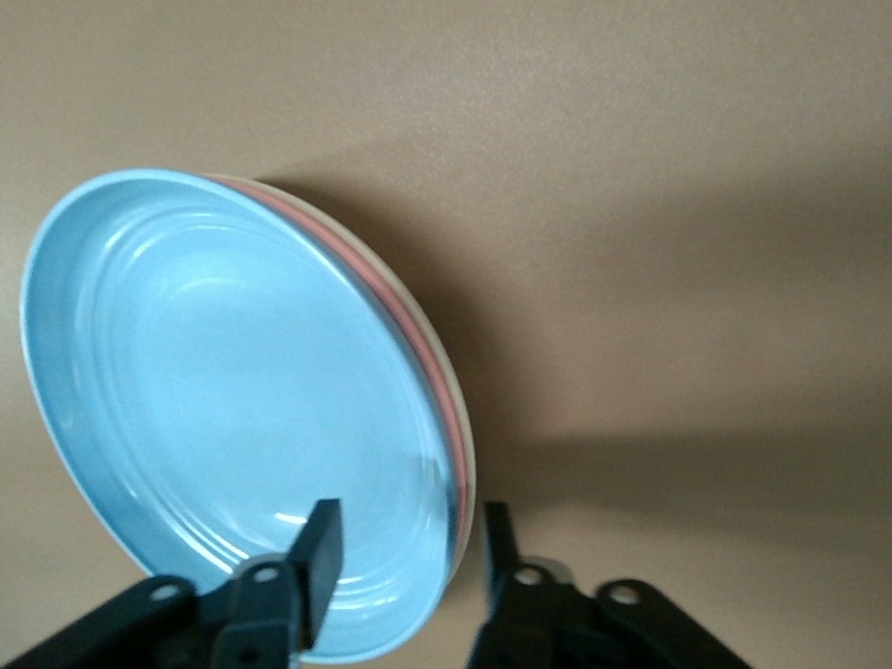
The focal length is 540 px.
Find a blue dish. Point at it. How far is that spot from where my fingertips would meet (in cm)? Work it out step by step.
Where the fingertips would meet: at (414, 533), depth: about 16.4 cm
Blue dish: at (236, 404), depth: about 21.5 cm
Ahead = object depth - fingertip depth = 21.5 - 16.4 = 5.1 cm
Right of the fingertips: about -7.4 cm
Down from the fingertips: about -3.2 cm
Straight-line distance = sqrt(ahead^2 + right^2 + down^2) = sqrt(5.1^2 + (-7.4)^2 + (-3.2)^2) = 9.5 cm
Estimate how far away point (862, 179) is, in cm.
13.7
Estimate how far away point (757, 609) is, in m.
0.18
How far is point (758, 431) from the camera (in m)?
0.16
